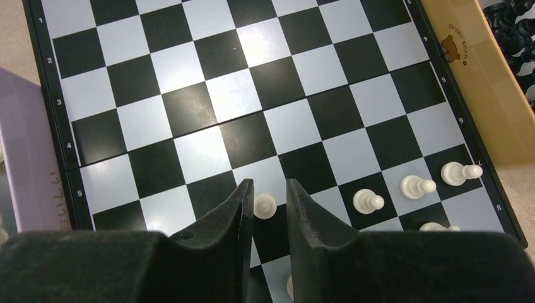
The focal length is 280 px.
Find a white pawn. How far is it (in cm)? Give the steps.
Pixel: (265, 206)
Endpoints: (265, 194), (265, 219)
Span in pixels = 219 - 194 = 25 px
Real span ≈ 1.6 cm
Depth = focal length · real span / span in pixels = 280 · 1.6 / 25 = 17.9 cm
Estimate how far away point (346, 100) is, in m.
0.190
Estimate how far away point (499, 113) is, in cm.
17.4
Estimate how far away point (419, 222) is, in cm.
17.9
